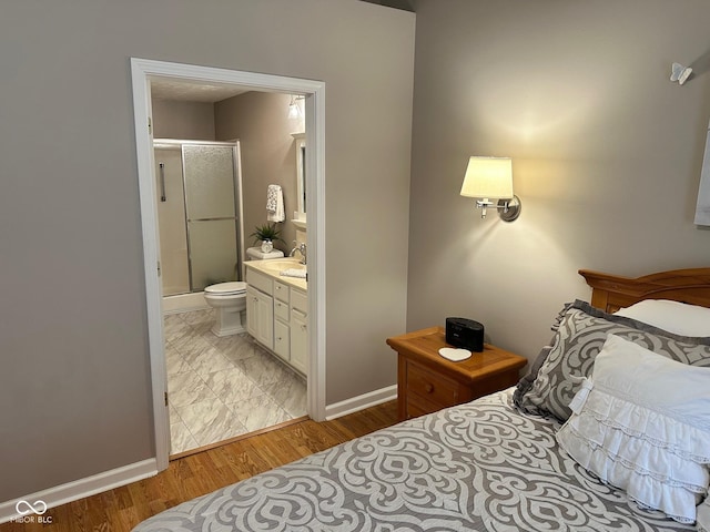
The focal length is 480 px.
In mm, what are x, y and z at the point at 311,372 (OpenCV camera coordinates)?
(-285, 697, 3143)

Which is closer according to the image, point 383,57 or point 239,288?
point 383,57

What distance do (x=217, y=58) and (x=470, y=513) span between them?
90.9 inches

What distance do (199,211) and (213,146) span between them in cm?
77

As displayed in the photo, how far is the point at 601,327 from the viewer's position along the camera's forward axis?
1.80 m

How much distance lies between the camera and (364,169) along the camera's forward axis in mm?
3088

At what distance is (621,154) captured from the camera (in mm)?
2109

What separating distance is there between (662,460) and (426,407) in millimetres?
1442

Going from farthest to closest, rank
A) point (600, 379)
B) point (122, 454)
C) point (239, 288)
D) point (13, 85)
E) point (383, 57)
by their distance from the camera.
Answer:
point (239, 288) > point (383, 57) > point (122, 454) > point (13, 85) > point (600, 379)

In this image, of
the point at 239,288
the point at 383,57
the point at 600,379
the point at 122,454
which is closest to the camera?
the point at 600,379

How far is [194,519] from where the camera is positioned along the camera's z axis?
1.34 meters

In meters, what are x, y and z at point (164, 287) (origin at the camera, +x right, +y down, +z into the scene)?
(-2.23, 0.25, 5.67)

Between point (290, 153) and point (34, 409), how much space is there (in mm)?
3016

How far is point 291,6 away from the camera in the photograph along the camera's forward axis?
8.59 ft

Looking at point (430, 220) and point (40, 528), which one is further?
point (430, 220)

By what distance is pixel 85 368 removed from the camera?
2344mm

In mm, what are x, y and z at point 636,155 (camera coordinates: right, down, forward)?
(1200, -471, 2061)

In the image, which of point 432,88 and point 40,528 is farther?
point 432,88

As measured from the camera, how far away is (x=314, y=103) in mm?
2818

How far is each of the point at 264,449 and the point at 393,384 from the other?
3.58 feet

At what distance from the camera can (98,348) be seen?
2361 millimetres

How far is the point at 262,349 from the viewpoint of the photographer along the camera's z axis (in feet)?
14.4

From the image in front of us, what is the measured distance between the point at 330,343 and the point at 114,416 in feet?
4.23
